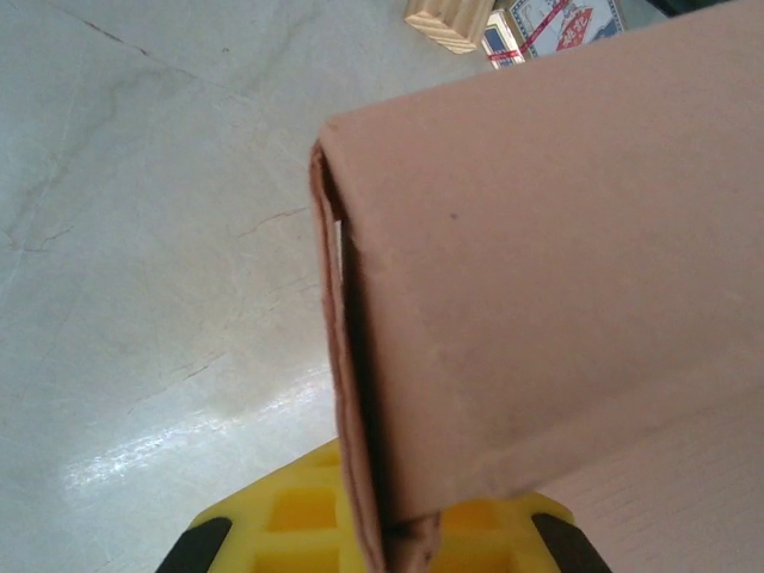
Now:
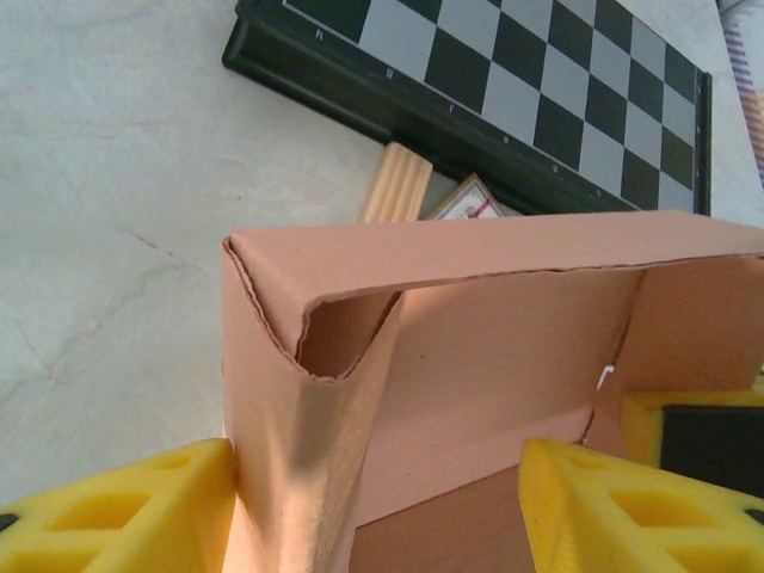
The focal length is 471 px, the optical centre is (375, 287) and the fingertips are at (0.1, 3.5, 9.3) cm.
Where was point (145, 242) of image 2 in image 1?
[98, 31]
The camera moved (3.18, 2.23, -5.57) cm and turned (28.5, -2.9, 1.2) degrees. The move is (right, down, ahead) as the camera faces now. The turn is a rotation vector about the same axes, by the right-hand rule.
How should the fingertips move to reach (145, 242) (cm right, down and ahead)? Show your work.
Same point in image 1: (98, 31)
Lens distortion: small
Corrected for the turn = (98, 31) rotated by (-28.5, 2.9, -1.2) degrees = (157, 294)
Disparity in y = 294 − 242 = 52 px
Pixels from centre = 294 − 287 = 7 px
Depth = (focal length × move down − pixels from centre × move ahead) / disparity = (471 × 2.23 − 7 × (-5.57)) / 52 = (1050.33 − (-38.99)) / 52 = 1089.32 / 52 = 20.9 cm
Right of the camera = (x − centre x) × depth / focal length = (145 − 375) × 20.9 / 471 = -10.2 cm
Down from the camera = (y − centre y) × depth / focal length = (242 − 287) × 20.9 / 471 = -2.0 cm
Offset = (right, down, depth) − fingertips = (-10.2, -2.0, 20.9) − (0.1, 3.5, 9.3) = (-10.3, -5.5, 11.6) cm
Between the fingers? no
